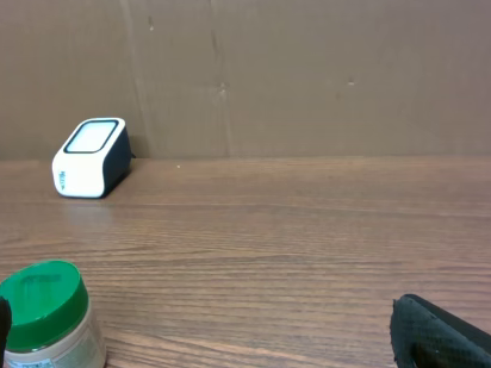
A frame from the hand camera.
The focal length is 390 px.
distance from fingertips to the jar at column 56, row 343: 21 cm
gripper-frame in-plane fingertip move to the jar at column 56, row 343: 10 cm left; 14 cm down
